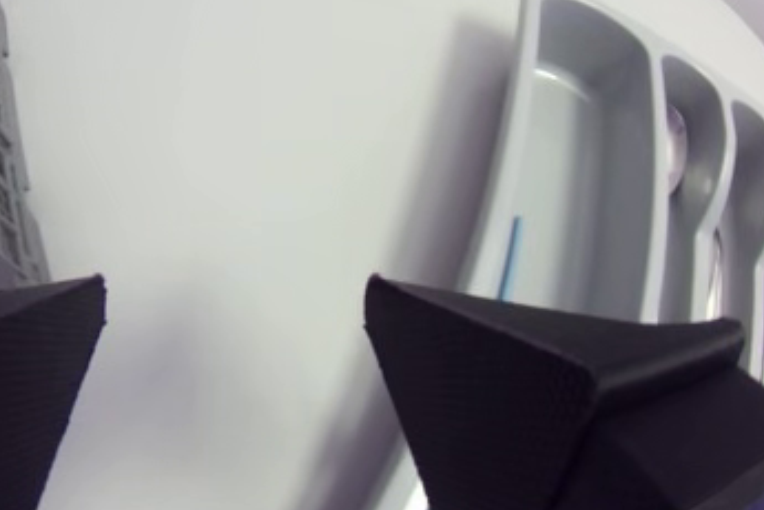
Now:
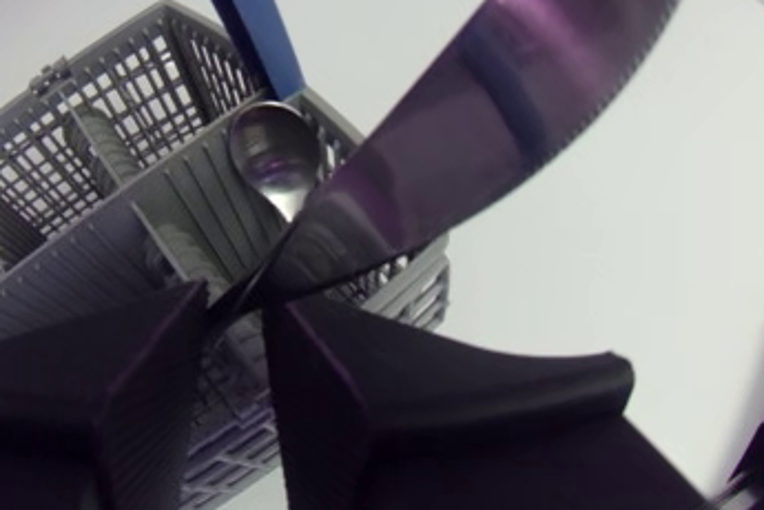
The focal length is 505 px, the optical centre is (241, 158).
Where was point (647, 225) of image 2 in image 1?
[281, 3]
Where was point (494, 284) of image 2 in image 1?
[129, 62]
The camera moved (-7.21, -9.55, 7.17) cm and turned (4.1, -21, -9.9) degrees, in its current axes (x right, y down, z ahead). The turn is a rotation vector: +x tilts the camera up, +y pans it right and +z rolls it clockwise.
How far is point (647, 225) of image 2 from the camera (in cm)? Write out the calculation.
Match in image 1: (281, 3)
Lens distortion: too large to triangulate
Depth ≈ 20.3 cm
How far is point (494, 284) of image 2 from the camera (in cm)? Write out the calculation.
Match in image 1: (129, 62)
Lens distortion: too large to triangulate
Depth ≈ 21.4 cm
